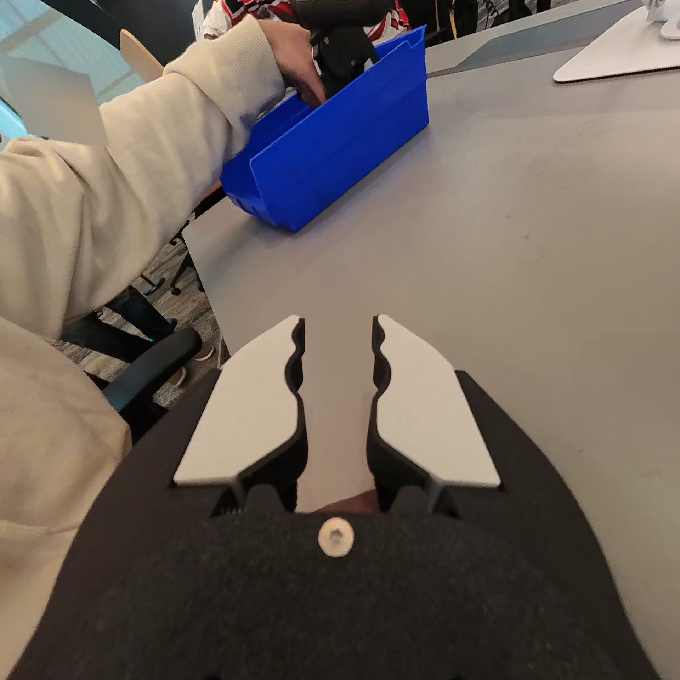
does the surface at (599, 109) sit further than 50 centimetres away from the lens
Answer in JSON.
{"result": false}

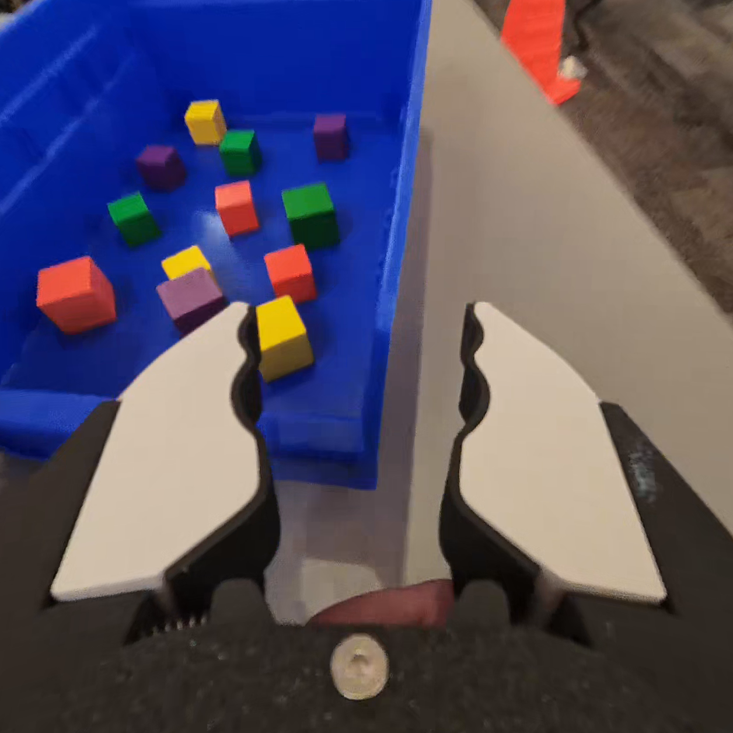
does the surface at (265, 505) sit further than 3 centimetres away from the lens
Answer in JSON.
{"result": true}

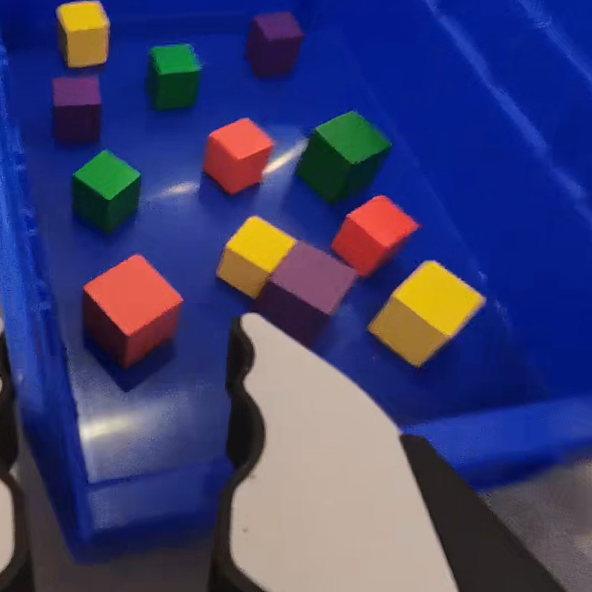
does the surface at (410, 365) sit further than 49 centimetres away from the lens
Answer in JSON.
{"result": false}

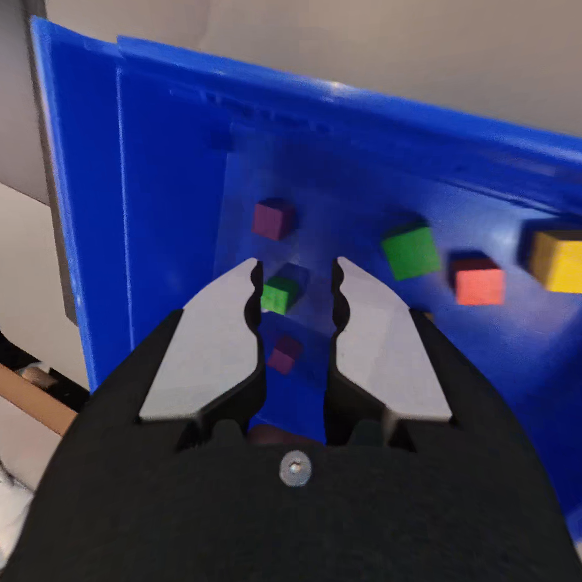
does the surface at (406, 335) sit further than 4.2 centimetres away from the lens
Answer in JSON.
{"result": true}

